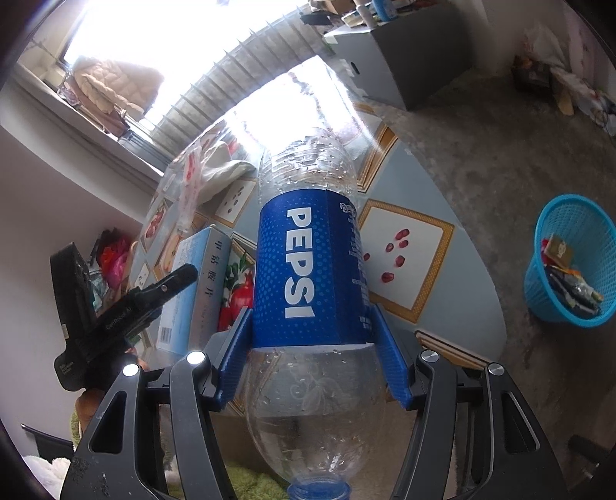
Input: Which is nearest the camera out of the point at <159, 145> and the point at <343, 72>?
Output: It looks like the point at <343, 72> is nearer.
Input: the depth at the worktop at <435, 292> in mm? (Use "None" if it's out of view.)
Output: It's about 128mm away.
